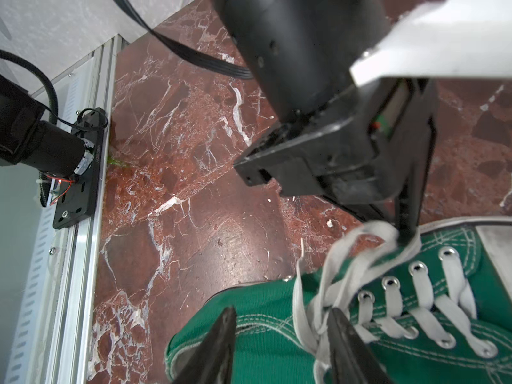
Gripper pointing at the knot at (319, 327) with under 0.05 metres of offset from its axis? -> yes
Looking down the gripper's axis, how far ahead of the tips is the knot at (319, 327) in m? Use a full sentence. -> For the fingertips to be even with the knot at (319, 327), the arm must advance 0.014 metres.
